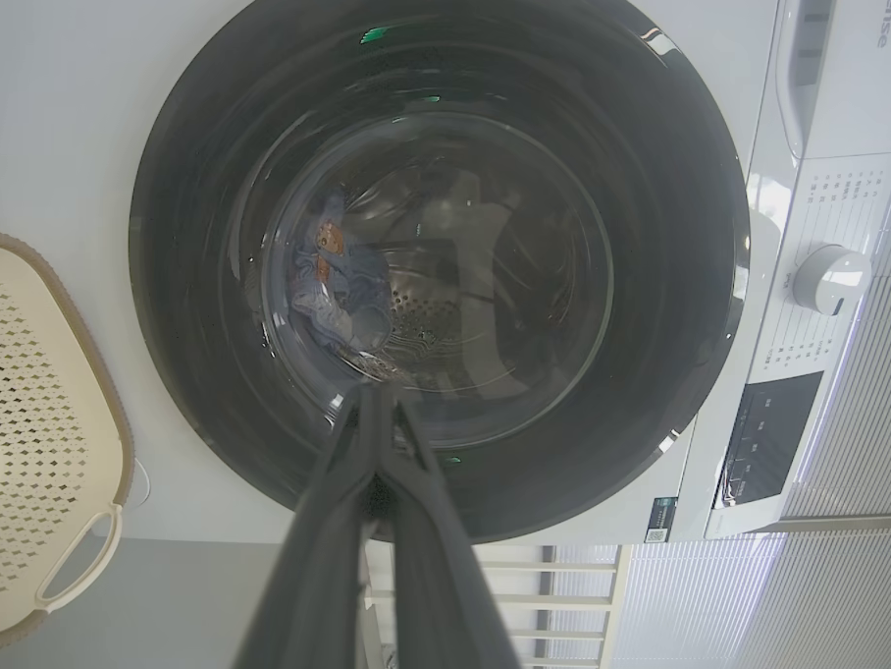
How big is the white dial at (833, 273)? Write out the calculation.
Real size ~ 5.3 cm
Endpoints: (820, 311), (843, 248)
Apparent size = sqrt((843 - 820)**2 + (311 - 248)**2) = 67 px
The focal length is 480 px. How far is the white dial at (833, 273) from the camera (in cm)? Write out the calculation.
Depth = focal length * real size / apparent size = 480 * 5.3 / 67 = 38.0 cm
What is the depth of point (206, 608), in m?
0.912
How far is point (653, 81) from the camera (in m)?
0.310
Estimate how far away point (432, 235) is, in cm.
45.0
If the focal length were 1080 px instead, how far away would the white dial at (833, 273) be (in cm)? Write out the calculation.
Depth = focal length * real size / apparent size = 1080 * 5.3 / 67 = 85.4 cm
